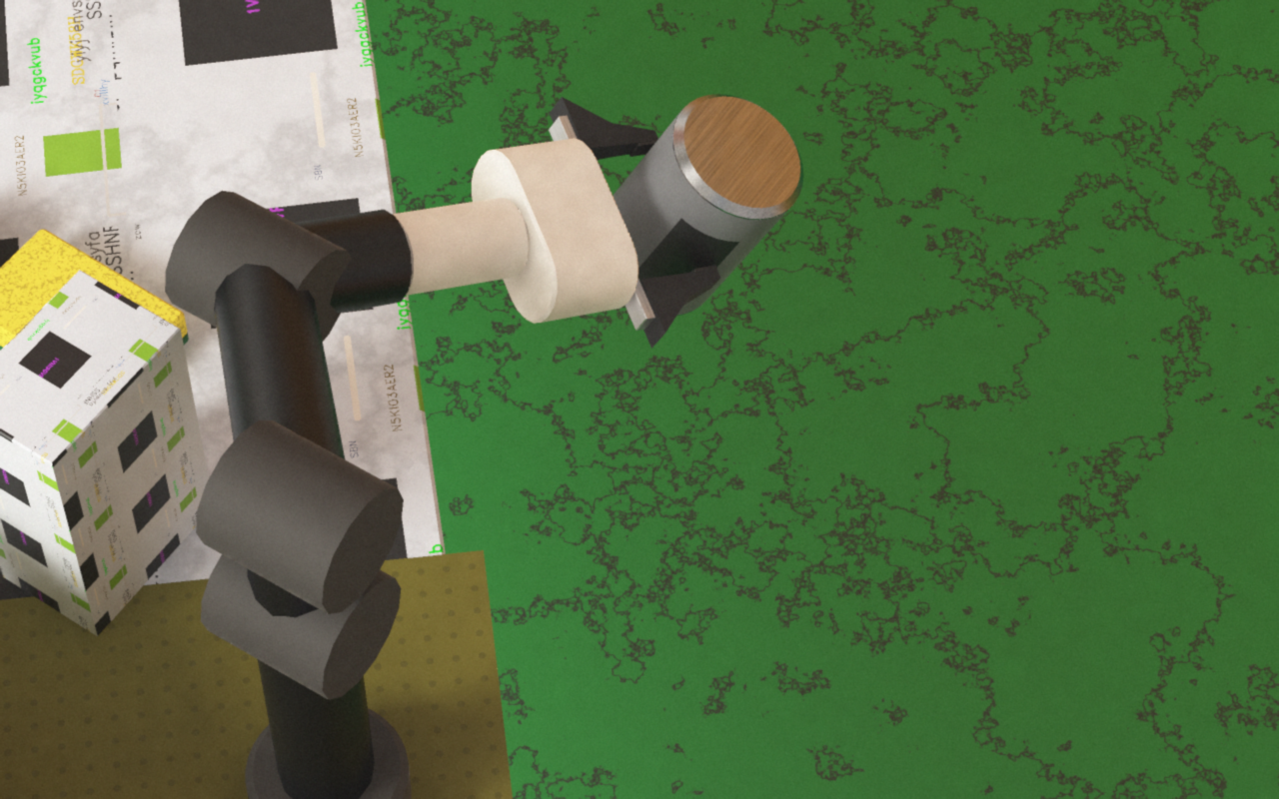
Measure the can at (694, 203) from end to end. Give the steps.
True size ≈ 10.3 cm
Endpoints: (638, 266), (773, 117)
Apparent size = √((773 − 638)² + (266 − 117)²) = 201 px
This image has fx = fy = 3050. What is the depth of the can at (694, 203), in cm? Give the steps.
Depth = focal length × true size / apparent size = 3050 × 10.3 / 201 = 156.3 cm
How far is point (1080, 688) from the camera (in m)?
2.397
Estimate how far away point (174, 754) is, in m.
1.535
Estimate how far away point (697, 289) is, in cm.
155.5
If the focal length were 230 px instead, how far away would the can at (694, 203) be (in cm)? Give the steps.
Depth = focal length × true size / apparent size = 230 × 10.3 / 201 = 11.8 cm
